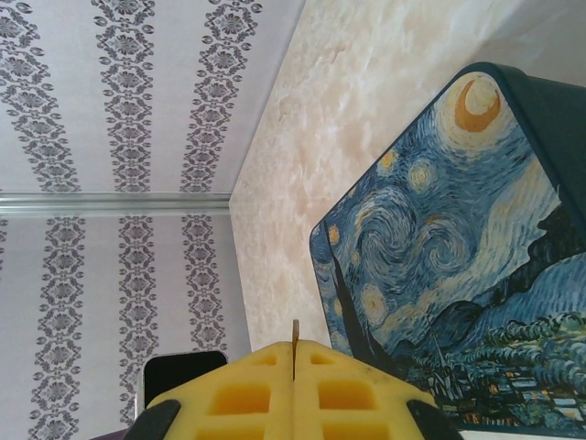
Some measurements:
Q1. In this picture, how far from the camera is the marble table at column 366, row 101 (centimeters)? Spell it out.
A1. thirty-three centimetres

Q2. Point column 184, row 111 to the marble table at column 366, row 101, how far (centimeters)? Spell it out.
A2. thirty-nine centimetres

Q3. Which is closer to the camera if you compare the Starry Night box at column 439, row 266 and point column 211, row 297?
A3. the Starry Night box at column 439, row 266

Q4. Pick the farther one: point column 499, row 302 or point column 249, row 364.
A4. point column 499, row 302

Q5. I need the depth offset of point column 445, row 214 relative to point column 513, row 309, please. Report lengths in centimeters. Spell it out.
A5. three centimetres

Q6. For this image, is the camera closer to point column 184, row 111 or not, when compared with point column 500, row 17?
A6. no

